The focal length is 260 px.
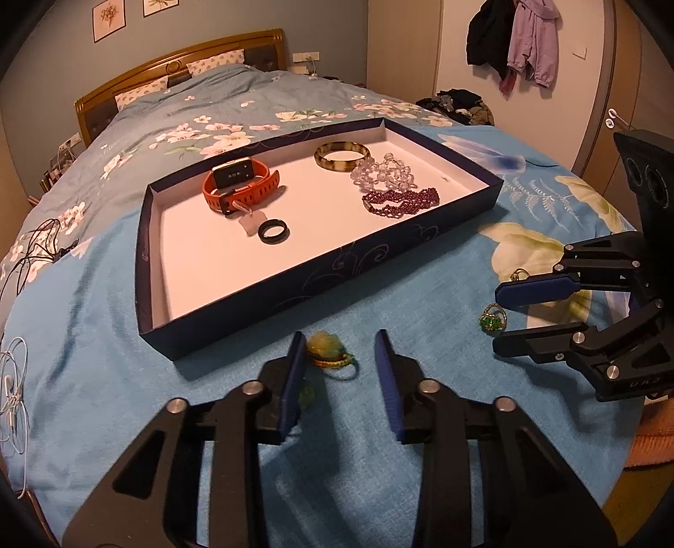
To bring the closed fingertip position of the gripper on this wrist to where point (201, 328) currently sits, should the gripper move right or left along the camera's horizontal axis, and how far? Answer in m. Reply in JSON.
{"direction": "left", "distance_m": 0.071}

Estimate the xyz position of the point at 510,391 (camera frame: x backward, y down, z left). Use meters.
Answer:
(-0.110, 0.067, -0.095)

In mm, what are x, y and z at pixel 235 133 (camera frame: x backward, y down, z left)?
(-494, -313, 237)

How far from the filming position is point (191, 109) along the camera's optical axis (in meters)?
0.808

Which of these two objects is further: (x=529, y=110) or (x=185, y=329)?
(x=529, y=110)

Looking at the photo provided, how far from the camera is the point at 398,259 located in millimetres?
173

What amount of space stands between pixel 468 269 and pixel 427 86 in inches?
82.93

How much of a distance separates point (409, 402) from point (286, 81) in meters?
1.631

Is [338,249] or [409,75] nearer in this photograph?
[338,249]

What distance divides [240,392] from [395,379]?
0.175 feet

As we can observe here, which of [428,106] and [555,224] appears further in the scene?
[428,106]

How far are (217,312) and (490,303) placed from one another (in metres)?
0.162

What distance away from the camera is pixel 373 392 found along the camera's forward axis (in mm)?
116

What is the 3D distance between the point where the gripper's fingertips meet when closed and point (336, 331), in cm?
0.9

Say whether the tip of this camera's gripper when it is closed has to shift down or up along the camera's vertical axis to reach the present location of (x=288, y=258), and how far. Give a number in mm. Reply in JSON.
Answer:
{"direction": "up", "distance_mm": 44}

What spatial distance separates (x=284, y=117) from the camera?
2.318 ft

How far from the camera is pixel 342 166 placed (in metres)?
0.246

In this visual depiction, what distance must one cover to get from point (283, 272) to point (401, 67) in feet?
7.837

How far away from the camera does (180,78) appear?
48.10 inches

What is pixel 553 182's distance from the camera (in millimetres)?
282

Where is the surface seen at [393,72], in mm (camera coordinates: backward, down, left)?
(-1769, -1773, -480)

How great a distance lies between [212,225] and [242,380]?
136 millimetres

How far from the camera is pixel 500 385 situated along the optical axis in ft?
0.373

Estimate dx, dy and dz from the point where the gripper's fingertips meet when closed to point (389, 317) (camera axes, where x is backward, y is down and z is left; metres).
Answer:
(-0.014, -0.009, -0.029)

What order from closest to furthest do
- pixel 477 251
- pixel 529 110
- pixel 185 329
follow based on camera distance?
pixel 185 329 → pixel 477 251 → pixel 529 110

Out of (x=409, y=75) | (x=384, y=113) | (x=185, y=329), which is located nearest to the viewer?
(x=185, y=329)

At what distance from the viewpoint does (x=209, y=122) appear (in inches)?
25.03
